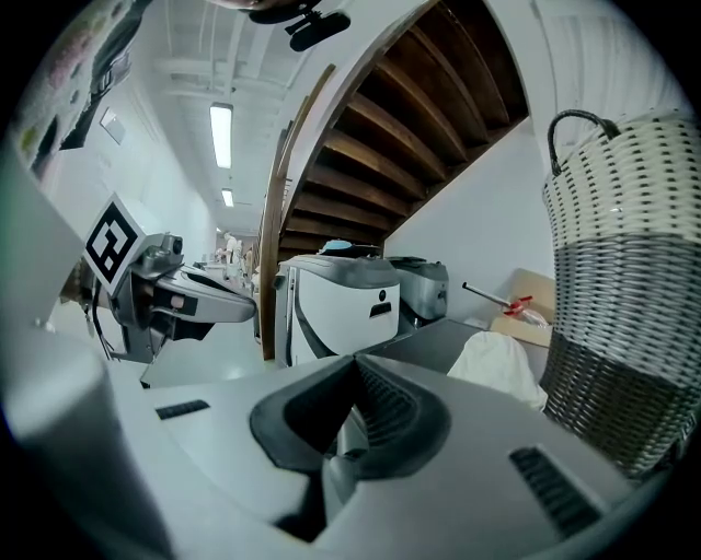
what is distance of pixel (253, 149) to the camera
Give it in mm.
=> Around 1782mm.
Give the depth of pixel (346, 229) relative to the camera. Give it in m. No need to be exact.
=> Around 1.81m.
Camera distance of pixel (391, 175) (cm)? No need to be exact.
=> Around 121cm.
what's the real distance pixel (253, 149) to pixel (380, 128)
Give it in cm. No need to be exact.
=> Around 207cm.
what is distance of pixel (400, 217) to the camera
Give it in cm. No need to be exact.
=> Around 180cm.
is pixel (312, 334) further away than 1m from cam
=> No.
